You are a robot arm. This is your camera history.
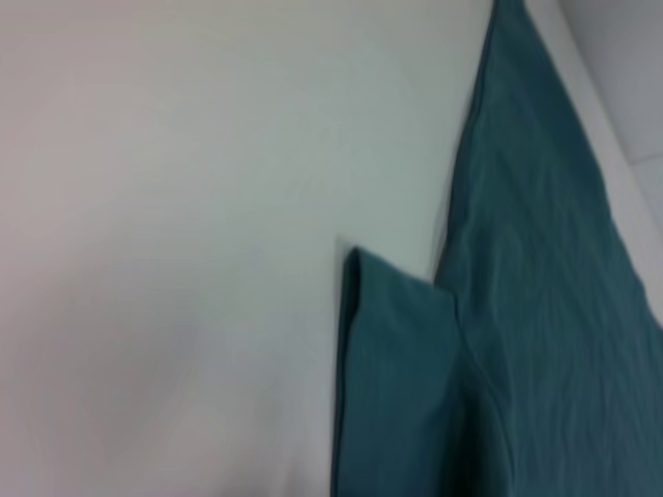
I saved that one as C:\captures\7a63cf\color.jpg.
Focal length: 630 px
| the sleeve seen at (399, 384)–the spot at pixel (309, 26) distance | 6.3 inches. |
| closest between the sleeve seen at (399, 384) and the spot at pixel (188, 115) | The spot at pixel (188, 115). |
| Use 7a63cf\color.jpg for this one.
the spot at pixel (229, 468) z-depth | 7.0 inches. |
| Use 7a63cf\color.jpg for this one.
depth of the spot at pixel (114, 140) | 6.9 inches. |
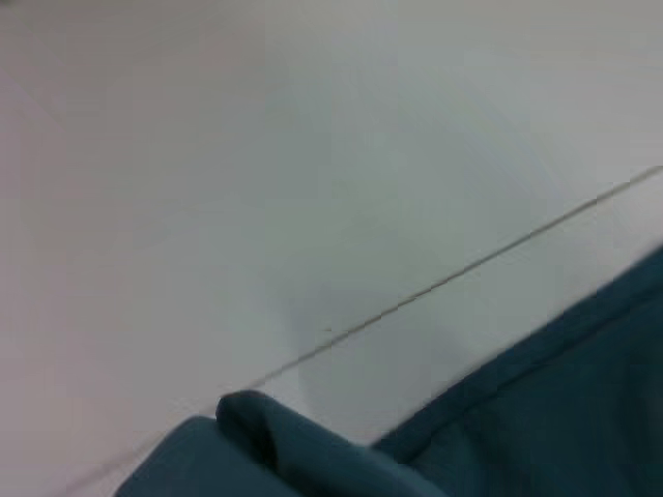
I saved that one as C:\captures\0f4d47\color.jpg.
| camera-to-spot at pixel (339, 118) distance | 23.0 inches. |
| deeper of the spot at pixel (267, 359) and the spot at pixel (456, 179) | The spot at pixel (456, 179). |
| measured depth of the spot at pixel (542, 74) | 23.6 inches. |
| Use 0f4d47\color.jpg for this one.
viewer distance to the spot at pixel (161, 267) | 19.6 inches. |
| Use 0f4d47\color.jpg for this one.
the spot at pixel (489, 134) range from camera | 21.9 inches. |
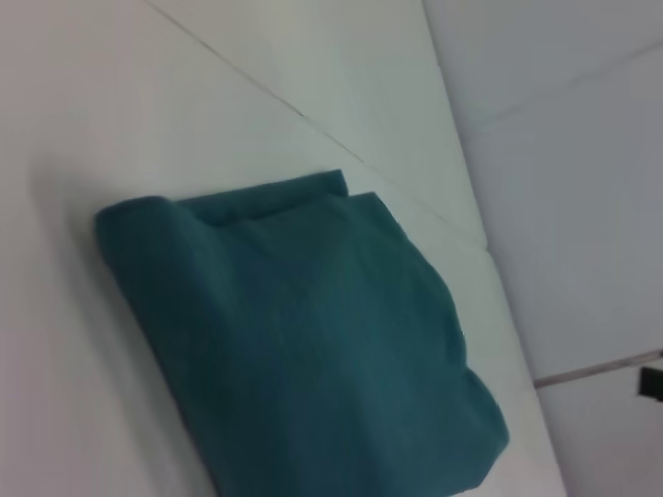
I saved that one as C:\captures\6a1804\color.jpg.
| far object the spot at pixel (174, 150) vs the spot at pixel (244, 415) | The spot at pixel (174, 150). |
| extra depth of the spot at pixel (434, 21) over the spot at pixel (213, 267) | 29.0 inches. |
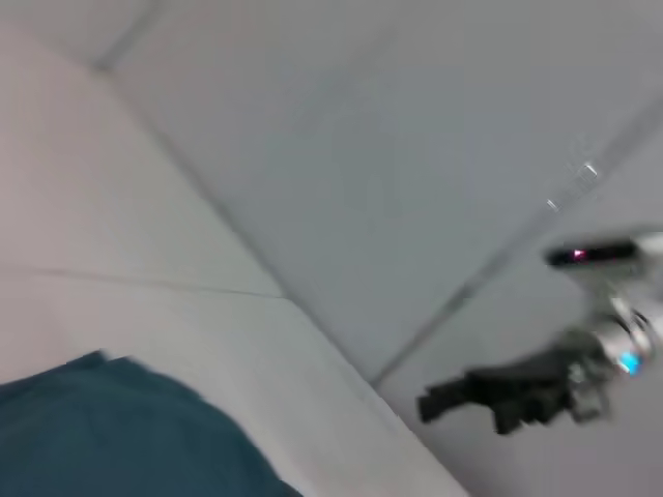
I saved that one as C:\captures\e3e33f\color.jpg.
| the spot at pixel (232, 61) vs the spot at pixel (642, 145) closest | The spot at pixel (642, 145). |
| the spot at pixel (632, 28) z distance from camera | 31.6 inches. |
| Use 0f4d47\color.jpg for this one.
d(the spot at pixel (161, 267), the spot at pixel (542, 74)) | 15.5 inches. |
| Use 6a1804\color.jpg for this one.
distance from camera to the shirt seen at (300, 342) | 11.0 inches. |
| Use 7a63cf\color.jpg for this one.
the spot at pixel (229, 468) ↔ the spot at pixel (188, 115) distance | 4.3 inches. |
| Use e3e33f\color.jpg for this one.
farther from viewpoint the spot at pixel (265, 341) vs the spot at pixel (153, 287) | The spot at pixel (265, 341). |
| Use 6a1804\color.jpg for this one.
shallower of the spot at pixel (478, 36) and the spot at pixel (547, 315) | The spot at pixel (547, 315). |
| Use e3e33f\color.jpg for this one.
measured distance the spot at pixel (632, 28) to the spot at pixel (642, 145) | 6.0 inches. |
